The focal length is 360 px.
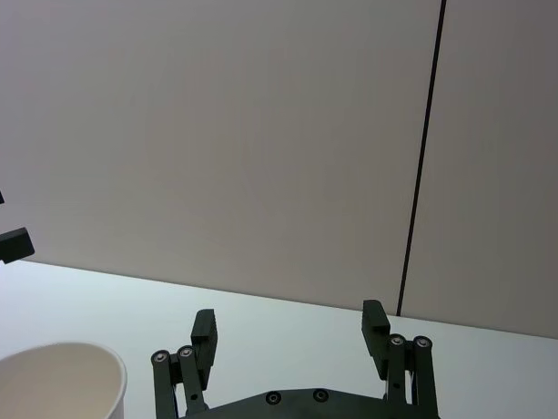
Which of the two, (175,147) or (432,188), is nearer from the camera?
(432,188)

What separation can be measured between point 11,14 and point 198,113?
248mm

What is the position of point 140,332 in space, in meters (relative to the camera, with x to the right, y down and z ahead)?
(-0.155, 0.138, 0.401)

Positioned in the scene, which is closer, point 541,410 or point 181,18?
point 541,410

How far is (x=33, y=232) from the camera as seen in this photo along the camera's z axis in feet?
1.717

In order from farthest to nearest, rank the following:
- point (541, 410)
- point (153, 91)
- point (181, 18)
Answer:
point (153, 91) > point (181, 18) > point (541, 410)

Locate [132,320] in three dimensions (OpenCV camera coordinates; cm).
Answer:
(-17.2, 13.0, 42.0)

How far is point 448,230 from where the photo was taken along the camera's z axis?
373mm

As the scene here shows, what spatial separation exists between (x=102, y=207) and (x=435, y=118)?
0.418 m

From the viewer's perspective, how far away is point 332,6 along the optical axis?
1.079 feet

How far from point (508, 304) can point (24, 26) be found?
0.628 meters

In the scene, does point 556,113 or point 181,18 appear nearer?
point 556,113

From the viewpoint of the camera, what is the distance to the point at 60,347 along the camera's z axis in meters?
0.209

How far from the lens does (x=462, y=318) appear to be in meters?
0.403

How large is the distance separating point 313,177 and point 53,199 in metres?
0.366

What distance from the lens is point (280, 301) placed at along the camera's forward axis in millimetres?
451

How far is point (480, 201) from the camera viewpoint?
35.4 cm

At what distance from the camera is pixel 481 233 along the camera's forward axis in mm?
365

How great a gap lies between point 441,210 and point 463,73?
13.3 cm

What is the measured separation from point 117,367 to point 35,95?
1.279 ft

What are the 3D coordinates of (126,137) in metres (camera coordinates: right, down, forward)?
(-0.185, -0.086, 0.432)

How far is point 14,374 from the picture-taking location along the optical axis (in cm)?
19.9

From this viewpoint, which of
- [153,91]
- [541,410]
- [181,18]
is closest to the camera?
[541,410]
